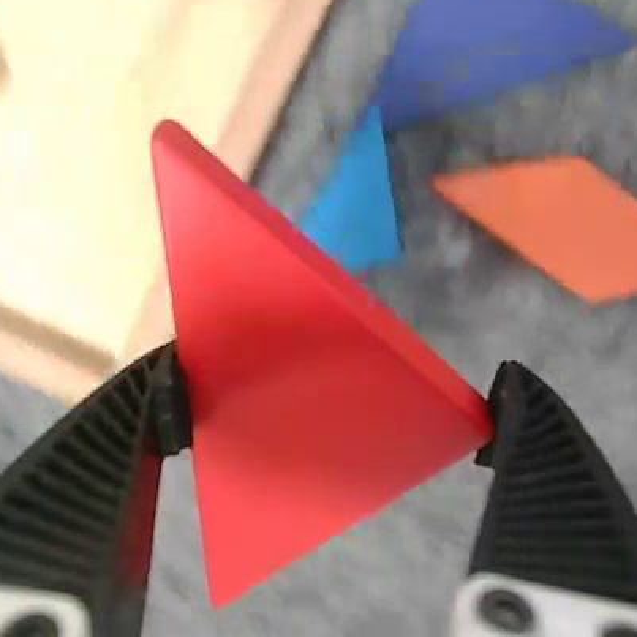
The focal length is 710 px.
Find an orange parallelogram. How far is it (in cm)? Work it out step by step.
Pixel: (582, 228)
Endpoints: (546, 274), (614, 182)
Span in pixels = sqrt((614 - 546)**2 + (274 - 182)**2) = 114 px
Physical span ~ 2.6 cm
Distance = focal length * physical span / span in pixels = 710 * 2.6 / 114 = 16.2 cm
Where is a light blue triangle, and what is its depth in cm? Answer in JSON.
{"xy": [361, 203], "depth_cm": 16.5}
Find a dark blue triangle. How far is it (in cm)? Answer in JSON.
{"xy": [489, 29], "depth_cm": 15.9}
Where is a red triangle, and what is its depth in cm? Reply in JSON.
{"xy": [299, 432], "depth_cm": 11.6}
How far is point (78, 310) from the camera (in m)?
0.181
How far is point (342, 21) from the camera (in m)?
0.166
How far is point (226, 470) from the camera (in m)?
0.125
